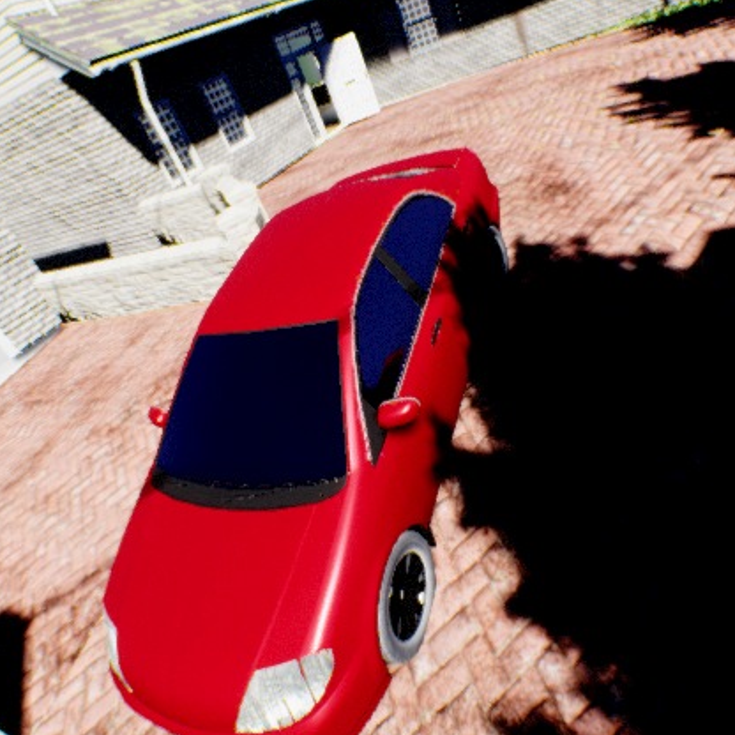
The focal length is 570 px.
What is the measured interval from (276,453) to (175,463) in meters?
0.87

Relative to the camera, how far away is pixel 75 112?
1017 cm

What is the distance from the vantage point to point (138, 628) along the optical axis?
3.29 meters

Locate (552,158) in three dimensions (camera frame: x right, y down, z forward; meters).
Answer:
(2.32, -2.65, 6.98)

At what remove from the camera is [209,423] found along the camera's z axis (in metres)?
3.74

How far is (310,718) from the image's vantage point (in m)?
2.81

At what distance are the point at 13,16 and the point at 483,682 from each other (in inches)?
464

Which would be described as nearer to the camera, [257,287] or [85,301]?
[257,287]

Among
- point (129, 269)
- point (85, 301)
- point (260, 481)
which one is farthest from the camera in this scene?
point (85, 301)

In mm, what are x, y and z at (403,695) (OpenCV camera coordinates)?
(207, 1854, 3293)

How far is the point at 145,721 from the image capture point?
394cm

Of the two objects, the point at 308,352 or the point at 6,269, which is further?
the point at 6,269

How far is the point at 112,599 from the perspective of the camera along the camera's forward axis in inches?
140

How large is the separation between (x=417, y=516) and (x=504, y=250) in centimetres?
289

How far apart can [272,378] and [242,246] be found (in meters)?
3.79

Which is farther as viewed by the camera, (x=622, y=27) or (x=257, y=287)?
(x=622, y=27)

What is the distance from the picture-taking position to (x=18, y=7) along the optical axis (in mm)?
9325

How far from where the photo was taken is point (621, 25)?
1343cm

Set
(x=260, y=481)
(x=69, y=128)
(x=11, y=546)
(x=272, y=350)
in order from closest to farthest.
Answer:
(x=260, y=481) → (x=272, y=350) → (x=11, y=546) → (x=69, y=128)

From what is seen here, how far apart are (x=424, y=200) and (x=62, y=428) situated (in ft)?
17.3

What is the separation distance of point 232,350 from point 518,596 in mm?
2355

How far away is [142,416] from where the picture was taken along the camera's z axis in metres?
6.31

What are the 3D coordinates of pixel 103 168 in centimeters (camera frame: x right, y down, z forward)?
(-507, -384, 1078)
